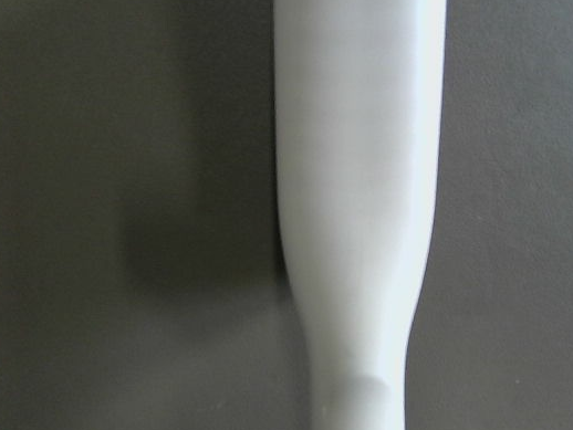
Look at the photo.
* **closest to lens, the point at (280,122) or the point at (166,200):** the point at (280,122)
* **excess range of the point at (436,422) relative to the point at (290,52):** 0.057 metres
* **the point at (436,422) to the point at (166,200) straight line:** 0.132 metres
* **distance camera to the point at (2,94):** 0.181 metres
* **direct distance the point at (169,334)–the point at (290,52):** 0.114 metres
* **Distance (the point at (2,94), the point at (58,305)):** 0.078 metres
